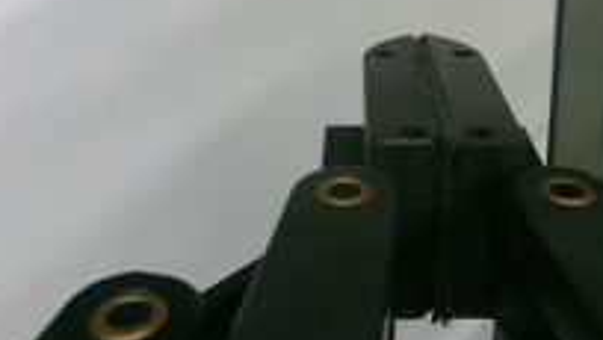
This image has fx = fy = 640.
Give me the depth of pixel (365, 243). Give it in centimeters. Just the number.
6.9
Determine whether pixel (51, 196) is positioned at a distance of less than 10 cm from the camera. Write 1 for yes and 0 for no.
0
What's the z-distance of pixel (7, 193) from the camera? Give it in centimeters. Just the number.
15.0
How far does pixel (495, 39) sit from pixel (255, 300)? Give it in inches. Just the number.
4.8
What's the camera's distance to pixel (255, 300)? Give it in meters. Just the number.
0.063
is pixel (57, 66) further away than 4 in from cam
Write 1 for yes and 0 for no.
1
